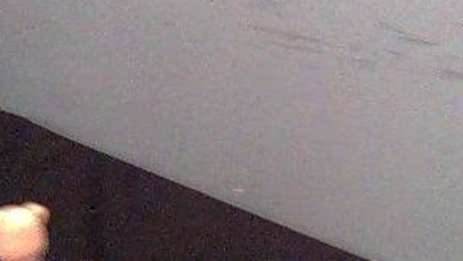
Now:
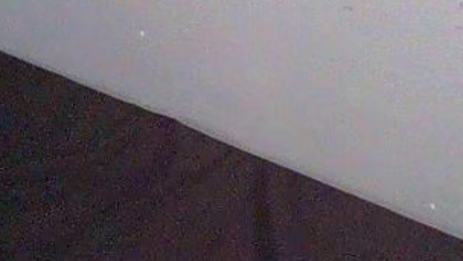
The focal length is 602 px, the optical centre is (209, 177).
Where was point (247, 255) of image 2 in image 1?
[80, 228]
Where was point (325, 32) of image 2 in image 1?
[151, 44]
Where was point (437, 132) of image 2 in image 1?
[239, 128]
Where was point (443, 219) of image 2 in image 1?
[247, 201]
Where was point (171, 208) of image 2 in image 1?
[15, 191]
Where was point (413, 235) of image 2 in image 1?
[221, 213]
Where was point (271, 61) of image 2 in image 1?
[108, 67]
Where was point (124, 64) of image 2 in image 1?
out of view
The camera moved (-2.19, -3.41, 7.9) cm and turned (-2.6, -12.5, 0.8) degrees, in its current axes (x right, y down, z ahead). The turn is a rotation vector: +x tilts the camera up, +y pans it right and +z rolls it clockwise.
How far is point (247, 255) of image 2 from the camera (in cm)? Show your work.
Match in image 1: (80, 228)
Lens distortion: small
With the camera's turn undone = (80, 228) rotated by (2.6, 12.5, -0.8) degrees = (214, 200)
Parallax in y = 200 - 255 = -55 px
Pixels from centre = 200 - 177 = 23 px
Depth = (focal length * move down - pixels from centre * move ahead) / parallax = (602 * (-3.41) - 23 * 7.9) / (-55) = (-2052.82 - 181.7) / (-55) = -2234.52 / (-55) = 40.6 cm
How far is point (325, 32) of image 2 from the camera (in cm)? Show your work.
Match in image 1: (151, 44)
Lens distortion: small
With the camera's turn undone = (151, 44) rotated by (2.6, 12.5, -0.8) degrees = (281, 14)
Parallax in x = 281 - 325 = -44 px
Pixels from centre = 281 - 209 = 72 px
Depth = (focal length * move right - pixels from centre * move ahead) / parallax = (602 * (-2.19) - 72 * 7.9) / (-44) = (-1318.38 - 568.8) / (-44) = -1887.18 / (-44) = 42.9 cm
